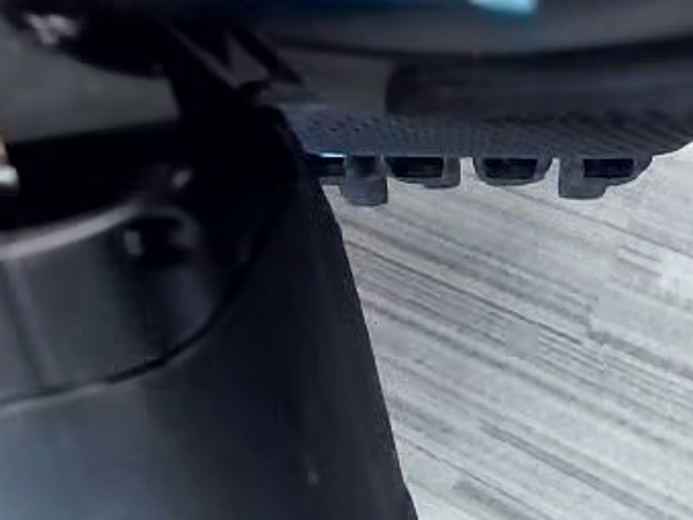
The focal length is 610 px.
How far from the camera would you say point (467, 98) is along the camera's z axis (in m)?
0.069

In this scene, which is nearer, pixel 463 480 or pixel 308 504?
pixel 308 504

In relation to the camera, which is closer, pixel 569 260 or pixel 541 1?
pixel 541 1

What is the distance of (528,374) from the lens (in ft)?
1.907

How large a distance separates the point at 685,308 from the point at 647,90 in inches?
20.84

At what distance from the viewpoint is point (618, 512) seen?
0.534 m

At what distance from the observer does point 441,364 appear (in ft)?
2.062

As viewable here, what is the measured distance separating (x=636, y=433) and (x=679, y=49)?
0.558m

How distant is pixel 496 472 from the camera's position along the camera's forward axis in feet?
1.950

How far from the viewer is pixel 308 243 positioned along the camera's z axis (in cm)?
6.5

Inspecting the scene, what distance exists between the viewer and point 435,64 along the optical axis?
61 millimetres

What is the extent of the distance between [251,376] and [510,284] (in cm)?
56.6

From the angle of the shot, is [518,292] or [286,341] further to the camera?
[518,292]

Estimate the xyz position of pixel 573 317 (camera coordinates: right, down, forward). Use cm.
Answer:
(21.7, 5.5, 56.3)

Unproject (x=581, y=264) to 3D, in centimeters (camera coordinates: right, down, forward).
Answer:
(22.3, 0.4, 56.1)

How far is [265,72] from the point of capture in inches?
2.49

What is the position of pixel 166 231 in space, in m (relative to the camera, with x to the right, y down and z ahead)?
(-0.014, -0.002, 0.050)

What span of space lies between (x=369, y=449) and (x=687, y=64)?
5.6 cm

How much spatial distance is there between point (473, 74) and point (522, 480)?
59.2cm

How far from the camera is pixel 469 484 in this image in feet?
1.994

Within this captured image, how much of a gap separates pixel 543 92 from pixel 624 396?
54.6 cm
